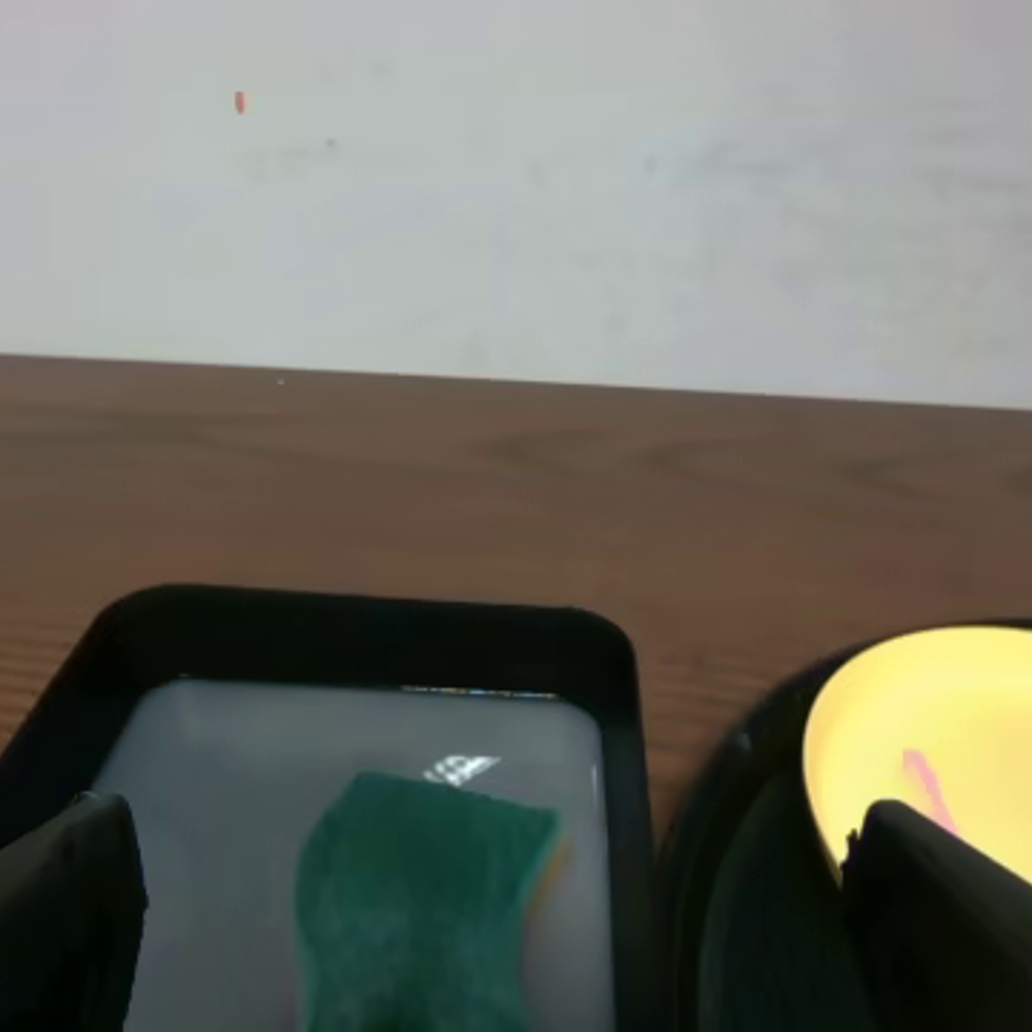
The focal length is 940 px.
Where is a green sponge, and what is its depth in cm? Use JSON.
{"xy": [428, 855], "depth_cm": 25.4}
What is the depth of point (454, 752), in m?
0.326
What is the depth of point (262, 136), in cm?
52.8
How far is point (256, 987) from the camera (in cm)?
25.0
